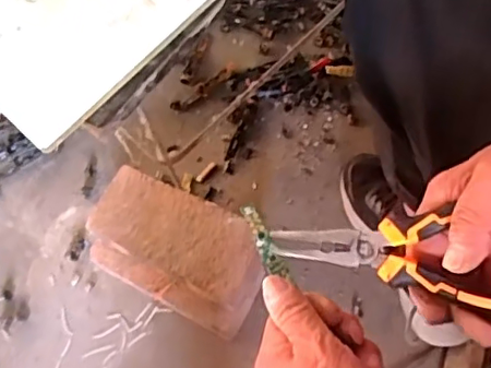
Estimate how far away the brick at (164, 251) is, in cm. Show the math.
Edges: (92, 208), (259, 292)
Physical size ≈ 25.0 cm
Apparent size = √((259 - 92)² + (292 - 208)²) = 187 px
Focal length ≈ 610 px
Distance = focal length × physical size / apparent size = 610 × 25.0 / 187 = 81.6 cm
